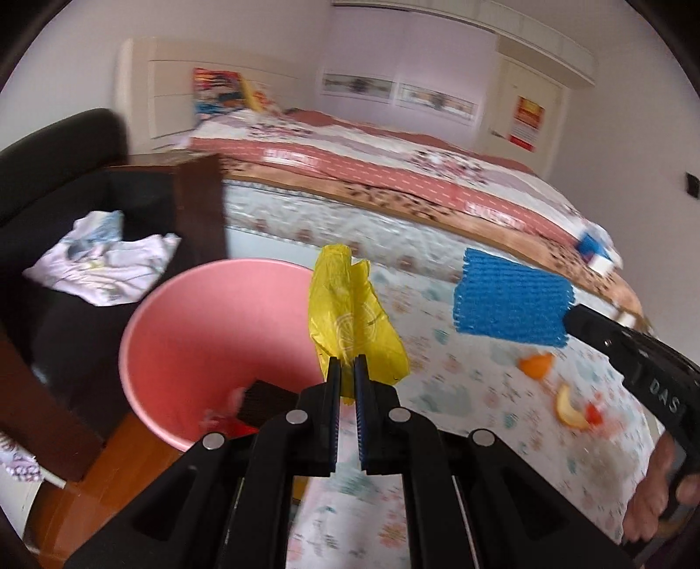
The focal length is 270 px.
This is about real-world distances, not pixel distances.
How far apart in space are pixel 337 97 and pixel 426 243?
8.665ft

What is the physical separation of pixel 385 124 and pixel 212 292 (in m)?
2.863

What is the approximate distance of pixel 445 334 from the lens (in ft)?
0.999

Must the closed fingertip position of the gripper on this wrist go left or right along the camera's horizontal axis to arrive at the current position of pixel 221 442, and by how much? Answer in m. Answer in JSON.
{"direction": "left", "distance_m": 0.037}

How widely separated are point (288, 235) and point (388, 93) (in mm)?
2465

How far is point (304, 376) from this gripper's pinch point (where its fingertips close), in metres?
0.244

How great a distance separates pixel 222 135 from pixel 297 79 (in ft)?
5.604

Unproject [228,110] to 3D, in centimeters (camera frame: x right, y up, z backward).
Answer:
(-60.9, 95.2, -102.8)

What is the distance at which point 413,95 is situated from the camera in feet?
7.025

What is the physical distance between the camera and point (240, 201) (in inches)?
30.29

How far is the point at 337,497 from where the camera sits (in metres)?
0.149

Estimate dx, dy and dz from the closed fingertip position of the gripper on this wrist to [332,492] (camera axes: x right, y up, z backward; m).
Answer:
(-0.011, -0.102, -0.023)

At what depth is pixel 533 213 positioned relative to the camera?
0.622 metres

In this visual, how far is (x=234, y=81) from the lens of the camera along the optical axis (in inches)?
40.06

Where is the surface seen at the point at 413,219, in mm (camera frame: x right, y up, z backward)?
(168, 199, -662)

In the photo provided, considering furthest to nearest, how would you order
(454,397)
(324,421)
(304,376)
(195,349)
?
(304,376) > (195,349) > (454,397) > (324,421)

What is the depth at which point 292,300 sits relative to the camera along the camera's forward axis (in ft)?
1.034

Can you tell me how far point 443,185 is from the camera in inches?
25.96

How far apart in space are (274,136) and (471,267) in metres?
0.877

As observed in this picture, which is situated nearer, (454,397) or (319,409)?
(319,409)

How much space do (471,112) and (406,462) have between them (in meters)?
3.052

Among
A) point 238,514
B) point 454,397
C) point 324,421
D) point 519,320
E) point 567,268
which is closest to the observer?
point 238,514

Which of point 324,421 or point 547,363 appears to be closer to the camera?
point 324,421

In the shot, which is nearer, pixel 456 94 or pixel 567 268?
pixel 567 268

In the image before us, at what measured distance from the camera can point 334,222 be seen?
2.427 ft

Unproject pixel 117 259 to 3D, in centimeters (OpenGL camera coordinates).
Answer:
(-55.4, 9.1, -46.6)

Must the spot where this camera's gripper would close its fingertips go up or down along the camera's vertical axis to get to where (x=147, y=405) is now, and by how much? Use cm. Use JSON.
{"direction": "down", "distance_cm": 4.8}
